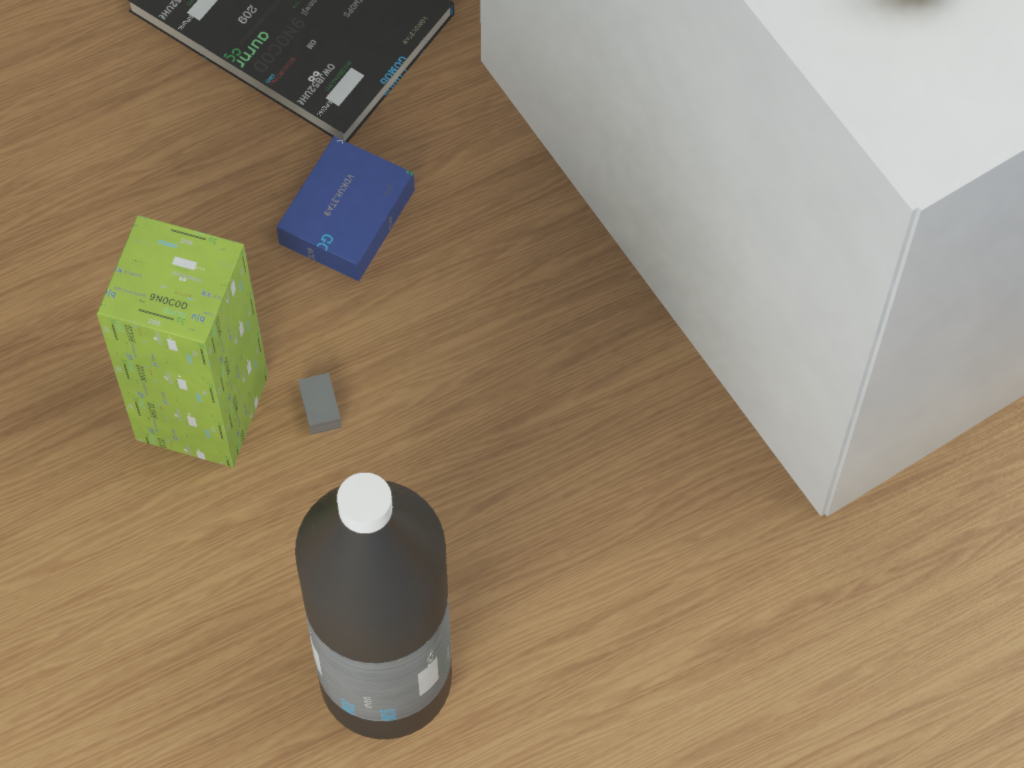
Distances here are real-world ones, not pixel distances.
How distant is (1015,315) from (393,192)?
1.513ft

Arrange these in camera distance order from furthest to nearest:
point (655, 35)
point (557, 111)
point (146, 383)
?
point (557, 111), point (146, 383), point (655, 35)

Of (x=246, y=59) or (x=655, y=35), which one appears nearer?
(x=655, y=35)

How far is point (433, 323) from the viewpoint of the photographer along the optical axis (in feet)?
6.075

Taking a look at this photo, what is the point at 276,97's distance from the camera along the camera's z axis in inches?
75.68

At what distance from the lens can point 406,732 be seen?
1719 millimetres

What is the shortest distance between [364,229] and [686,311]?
235 mm

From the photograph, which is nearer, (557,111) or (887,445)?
(887,445)

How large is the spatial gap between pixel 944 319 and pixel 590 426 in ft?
1.061

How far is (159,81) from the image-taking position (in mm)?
1933

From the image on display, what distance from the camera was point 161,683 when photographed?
1.739m

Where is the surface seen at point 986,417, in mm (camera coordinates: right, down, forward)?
(329, 23, 1821)

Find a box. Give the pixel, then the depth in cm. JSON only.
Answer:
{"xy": [346, 208], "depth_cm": 185.9}

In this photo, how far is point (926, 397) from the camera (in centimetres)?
169.4

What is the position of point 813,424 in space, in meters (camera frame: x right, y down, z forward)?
(0.196, 0.026, 1.709)

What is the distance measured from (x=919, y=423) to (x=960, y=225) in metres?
0.304

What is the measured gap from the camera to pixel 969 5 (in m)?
1.451

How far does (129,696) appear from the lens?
68.32 inches
